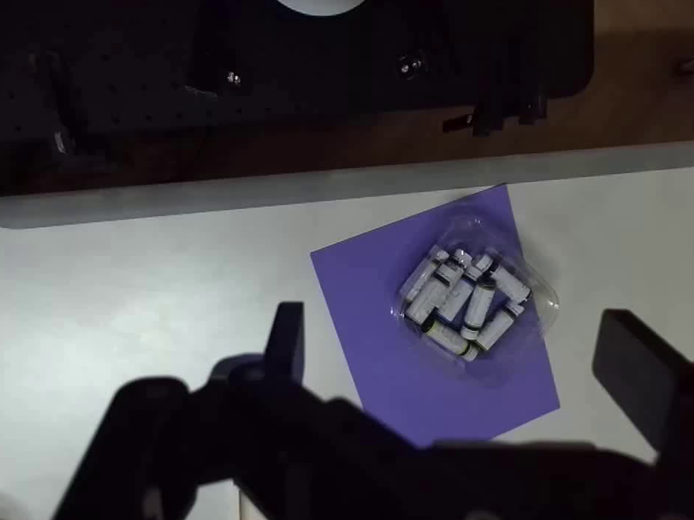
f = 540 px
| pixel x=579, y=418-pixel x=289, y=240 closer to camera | pixel x=289, y=240 |
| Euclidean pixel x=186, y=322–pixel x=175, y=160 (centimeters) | 87.3 |
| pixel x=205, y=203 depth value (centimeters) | 62.2 |
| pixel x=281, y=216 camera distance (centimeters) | 62.8 |
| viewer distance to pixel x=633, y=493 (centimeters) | 8.2 |
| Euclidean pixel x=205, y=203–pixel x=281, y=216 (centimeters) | 8.7 |
